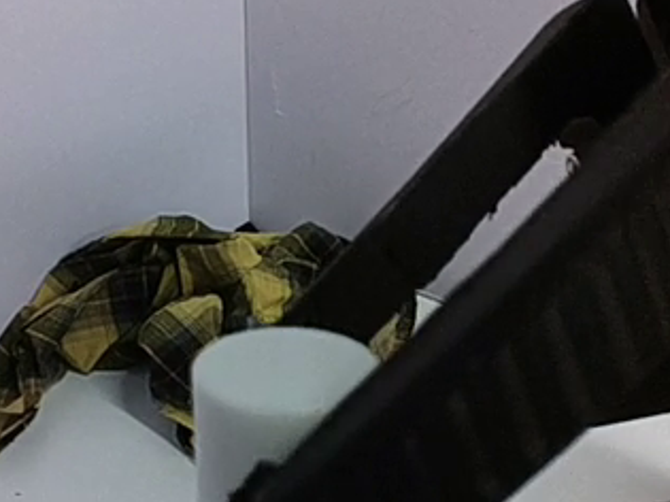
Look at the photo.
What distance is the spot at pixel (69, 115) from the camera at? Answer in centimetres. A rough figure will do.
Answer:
That's 67 centimetres.
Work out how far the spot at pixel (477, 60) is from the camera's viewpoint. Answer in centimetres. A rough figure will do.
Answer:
Around 71 centimetres.
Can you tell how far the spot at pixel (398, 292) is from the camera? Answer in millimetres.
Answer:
I'd say 97 millimetres.
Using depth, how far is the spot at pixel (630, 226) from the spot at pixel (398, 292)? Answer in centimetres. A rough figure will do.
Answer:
Looks like 6 centimetres.
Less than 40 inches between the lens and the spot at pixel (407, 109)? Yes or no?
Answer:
yes
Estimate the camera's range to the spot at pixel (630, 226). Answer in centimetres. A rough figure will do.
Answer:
4 centimetres, roughly.
